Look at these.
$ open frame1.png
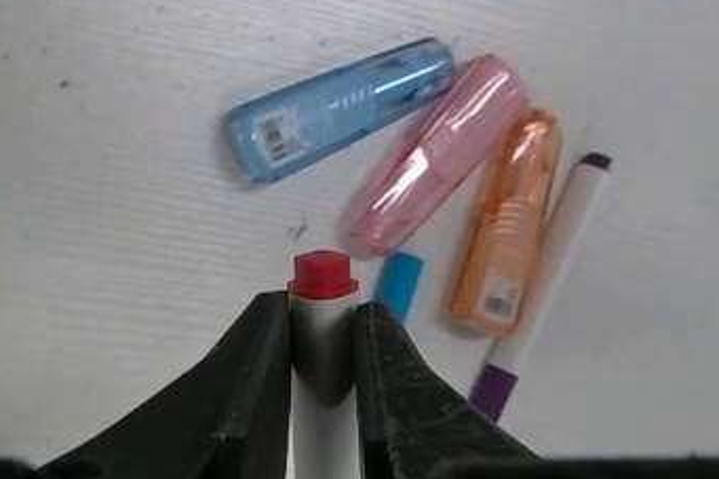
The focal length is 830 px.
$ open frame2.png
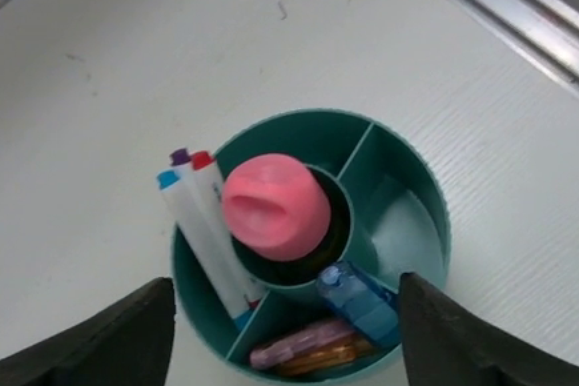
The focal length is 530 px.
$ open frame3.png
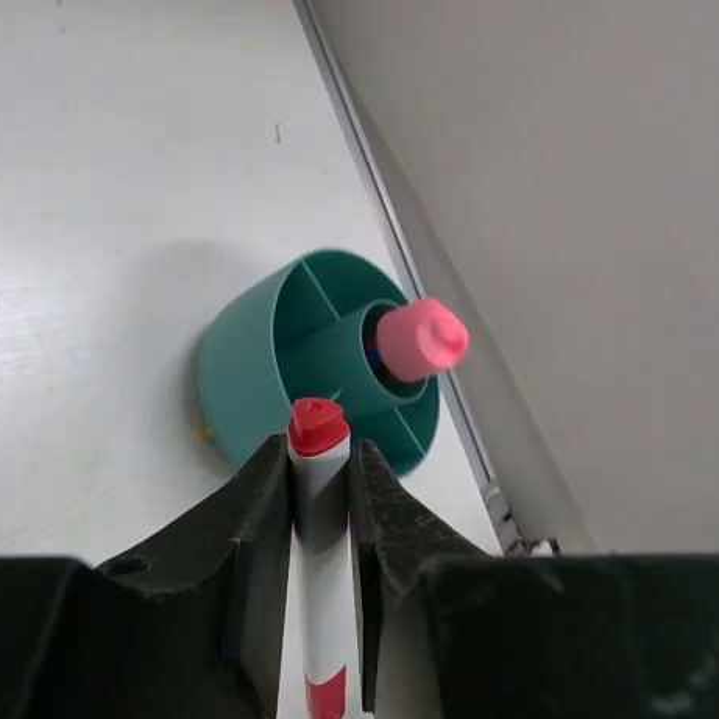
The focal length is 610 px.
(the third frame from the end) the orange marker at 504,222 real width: 3 cm
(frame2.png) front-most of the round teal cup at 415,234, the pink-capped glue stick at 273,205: the pink-capped glue stick
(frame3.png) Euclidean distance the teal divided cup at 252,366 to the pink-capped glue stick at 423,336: 9 cm
